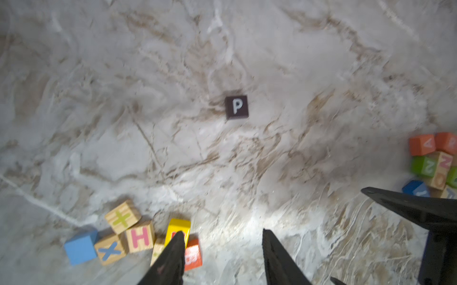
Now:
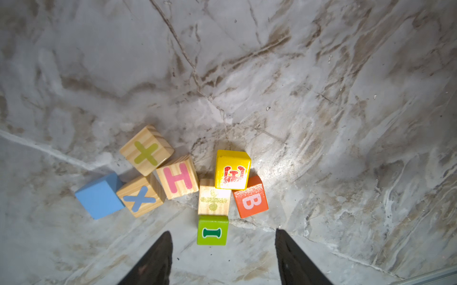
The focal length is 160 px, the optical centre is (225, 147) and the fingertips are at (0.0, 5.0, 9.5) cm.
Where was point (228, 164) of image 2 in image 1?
[174, 230]
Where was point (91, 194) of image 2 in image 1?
[76, 245]
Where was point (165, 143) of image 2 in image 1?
[136, 212]
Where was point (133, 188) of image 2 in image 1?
[107, 242]
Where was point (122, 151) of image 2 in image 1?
[106, 216]
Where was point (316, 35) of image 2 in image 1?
[234, 157]
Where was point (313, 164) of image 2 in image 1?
[237, 233]
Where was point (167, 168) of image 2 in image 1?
[134, 229]
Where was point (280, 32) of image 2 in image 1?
[213, 154]
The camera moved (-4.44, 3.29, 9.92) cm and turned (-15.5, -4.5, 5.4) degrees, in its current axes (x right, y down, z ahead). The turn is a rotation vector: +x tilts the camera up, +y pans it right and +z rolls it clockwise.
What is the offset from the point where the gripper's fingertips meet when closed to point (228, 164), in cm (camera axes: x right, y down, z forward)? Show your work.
Match in image 1: (174, 230)
Lens distortion: small
With the camera's turn undone = (174, 230) rotated by (15.5, 4.5, -5.4) degrees = (197, 183)
Parallax in x = 197 - 228 = -31 px
Pixels from centre = 197 - 225 = -28 px
Depth = (focal length × move right - pixels from centre × move ahead) / parallax = (160 × (-4.44) - (-28) × 9.92) / (-31) = (-710.4 - (-277.76)) / (-31) = -432.64 / (-31) = 14.0 cm
Right of the camera ≈ 0.2 cm
Down from the camera ≈ 1.3 cm
From the fingertips = (right, down, depth) - fingertips = (0.2, 1.3, 14.0) - (0.0, 5.0, 9.5) = (0.2, -3.7, 4.5) cm
Between the fingers? no
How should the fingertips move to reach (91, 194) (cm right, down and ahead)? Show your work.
Match in image 1: (76, 245)
Lens distortion: small, but non-square pixels can throw off triangulation
Depth by eye ≈ 13.5 cm
Right of the camera ≈ -11.3 cm
Down from the camera ≈ 3.7 cm
From the fingertips = (right, down, depth) - fingertips = (-11.3, 3.7, 13.5) - (0.0, 5.0, 9.5) = (-11.3, -1.3, 4.0) cm
Between the fingers? no
